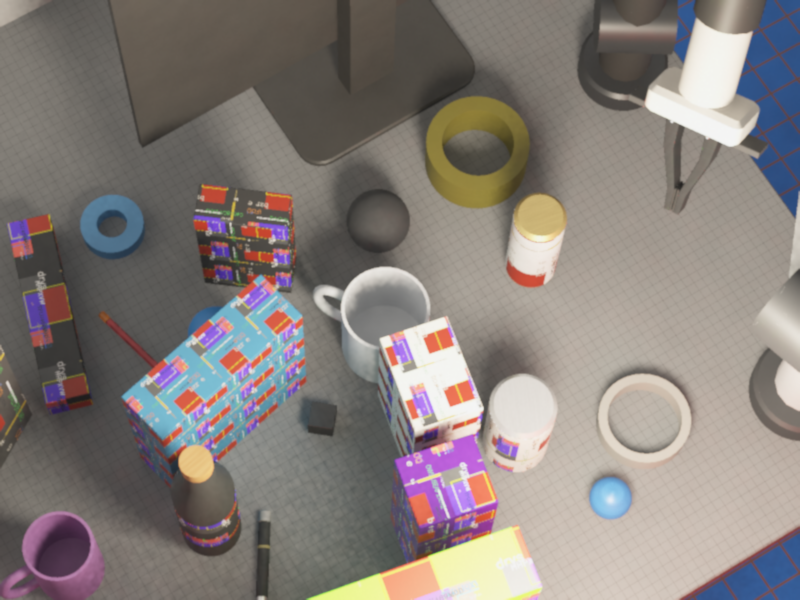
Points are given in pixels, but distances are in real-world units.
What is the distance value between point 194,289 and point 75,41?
32.2 cm

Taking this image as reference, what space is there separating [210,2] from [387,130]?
34.6 cm

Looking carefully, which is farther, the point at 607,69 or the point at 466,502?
the point at 607,69

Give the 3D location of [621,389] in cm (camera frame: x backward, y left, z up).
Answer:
(-213.7, -22.6, -9.1)

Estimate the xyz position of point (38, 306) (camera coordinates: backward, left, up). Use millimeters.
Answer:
(-2142, 369, -7)

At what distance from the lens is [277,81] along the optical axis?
226.9 centimetres

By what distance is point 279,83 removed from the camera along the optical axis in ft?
7.441

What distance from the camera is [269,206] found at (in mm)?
2042

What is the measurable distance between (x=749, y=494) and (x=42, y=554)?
71.2 centimetres

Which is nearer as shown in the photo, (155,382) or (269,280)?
(155,382)

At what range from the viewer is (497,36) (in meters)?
2.305

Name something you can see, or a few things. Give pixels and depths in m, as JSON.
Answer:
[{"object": "marker", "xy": [263, 555], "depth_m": 2.079}]

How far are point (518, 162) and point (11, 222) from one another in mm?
531

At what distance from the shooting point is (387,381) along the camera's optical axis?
6.705 ft

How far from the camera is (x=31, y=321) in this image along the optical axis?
213.6cm

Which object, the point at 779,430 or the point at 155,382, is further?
the point at 779,430

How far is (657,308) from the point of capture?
2195 millimetres

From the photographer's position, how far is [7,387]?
201.9 centimetres
